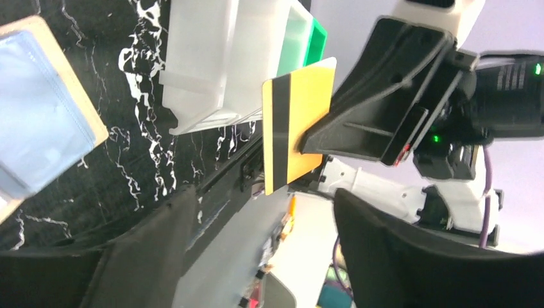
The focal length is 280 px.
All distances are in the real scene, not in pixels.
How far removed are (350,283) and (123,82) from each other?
0.250 meters

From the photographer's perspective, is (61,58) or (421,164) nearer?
(61,58)

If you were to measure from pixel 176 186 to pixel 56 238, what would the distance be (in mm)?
155

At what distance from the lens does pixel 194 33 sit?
26.6 cm

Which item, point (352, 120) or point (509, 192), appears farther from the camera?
point (509, 192)

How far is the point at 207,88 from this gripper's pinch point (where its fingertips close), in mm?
152

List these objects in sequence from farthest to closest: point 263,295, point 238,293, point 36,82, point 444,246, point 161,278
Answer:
point 263,295 → point 238,293 → point 36,82 → point 161,278 → point 444,246

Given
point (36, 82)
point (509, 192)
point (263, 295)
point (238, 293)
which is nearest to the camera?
point (36, 82)

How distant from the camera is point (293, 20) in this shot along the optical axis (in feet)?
1.423

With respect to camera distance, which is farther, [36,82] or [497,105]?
[497,105]

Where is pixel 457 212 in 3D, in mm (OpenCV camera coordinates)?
(295, 86, 424)

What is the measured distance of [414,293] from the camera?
65 millimetres

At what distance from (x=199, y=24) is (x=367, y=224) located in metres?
0.245

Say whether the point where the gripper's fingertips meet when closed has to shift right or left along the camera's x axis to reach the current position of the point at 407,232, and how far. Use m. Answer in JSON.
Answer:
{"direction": "right", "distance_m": 0.044}

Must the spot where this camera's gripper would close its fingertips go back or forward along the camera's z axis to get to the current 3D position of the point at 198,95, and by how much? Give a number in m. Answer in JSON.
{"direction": "forward", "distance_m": 0.122}

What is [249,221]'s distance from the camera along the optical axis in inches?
27.28

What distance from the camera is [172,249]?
0.111 meters

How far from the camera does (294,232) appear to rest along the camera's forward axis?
114.0cm

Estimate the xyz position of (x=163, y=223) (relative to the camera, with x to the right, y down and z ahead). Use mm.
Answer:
(-38, 24, 101)

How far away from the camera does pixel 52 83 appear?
0.190 meters

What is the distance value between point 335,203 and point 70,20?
223 mm

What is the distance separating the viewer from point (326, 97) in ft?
0.579

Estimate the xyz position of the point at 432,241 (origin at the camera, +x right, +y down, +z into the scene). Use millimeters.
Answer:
(45, 23, 74)

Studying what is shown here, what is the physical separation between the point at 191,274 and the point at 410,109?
0.446 metres

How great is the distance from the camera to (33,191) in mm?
199

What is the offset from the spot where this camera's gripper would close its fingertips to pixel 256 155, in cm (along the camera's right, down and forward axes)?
(-1.9, -2.0, 44.8)

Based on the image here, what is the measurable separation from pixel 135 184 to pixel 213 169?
0.165 meters
